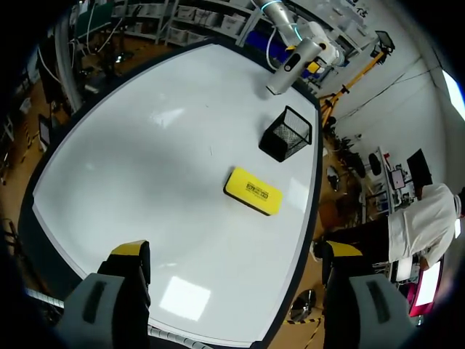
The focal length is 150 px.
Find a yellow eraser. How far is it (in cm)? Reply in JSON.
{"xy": [243, 187], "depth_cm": 26.7}
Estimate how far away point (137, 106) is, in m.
0.26
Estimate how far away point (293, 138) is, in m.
0.29
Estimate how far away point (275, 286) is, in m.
0.24
